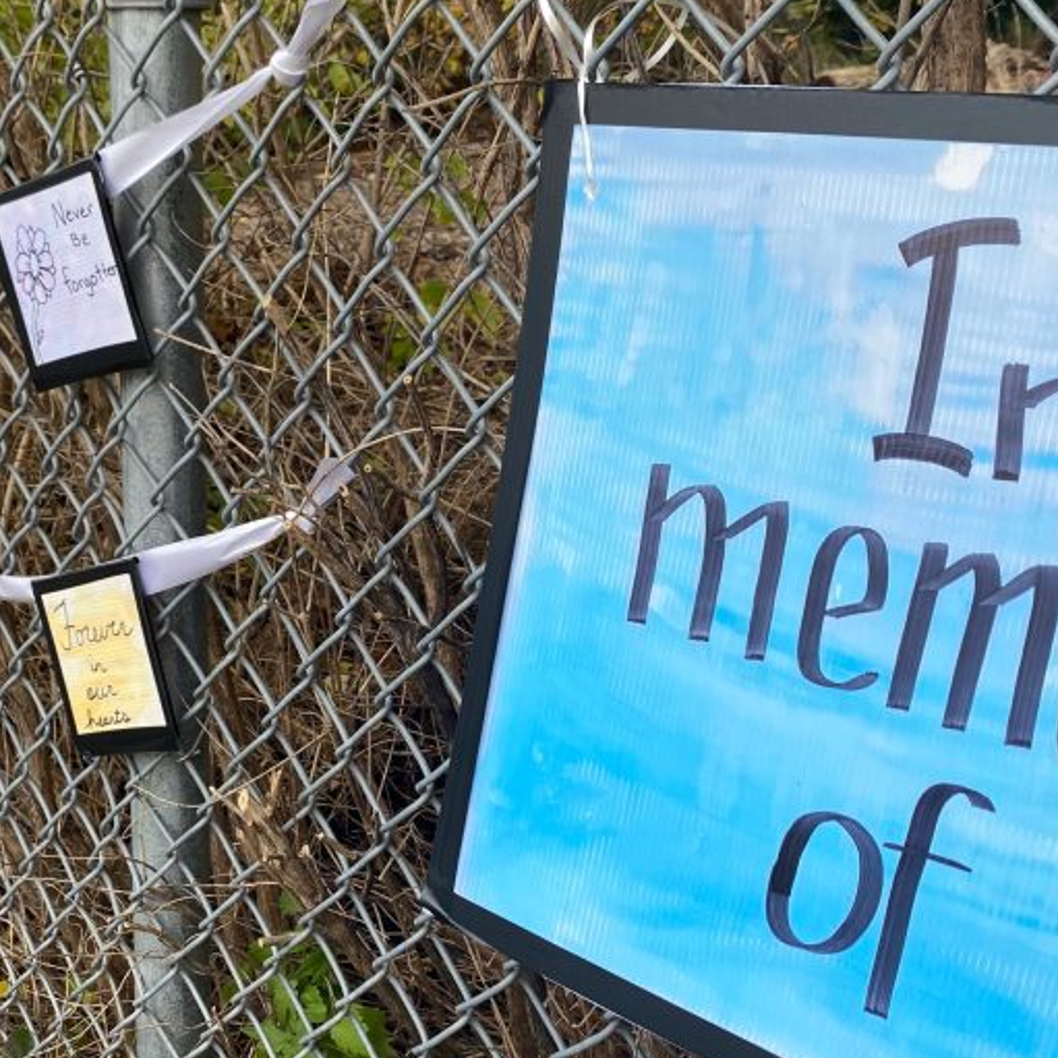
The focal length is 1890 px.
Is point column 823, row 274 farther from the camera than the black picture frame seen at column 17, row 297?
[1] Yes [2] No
[2] No
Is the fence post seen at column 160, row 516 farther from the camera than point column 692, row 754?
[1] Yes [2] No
[1] Yes
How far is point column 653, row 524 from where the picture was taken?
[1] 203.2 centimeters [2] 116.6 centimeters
[2] 116.6 centimeters
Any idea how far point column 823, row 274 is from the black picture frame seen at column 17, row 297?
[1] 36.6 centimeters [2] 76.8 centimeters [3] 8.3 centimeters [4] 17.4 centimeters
[2] 76.8 centimeters
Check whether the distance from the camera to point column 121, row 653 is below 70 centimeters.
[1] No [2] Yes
[1] No
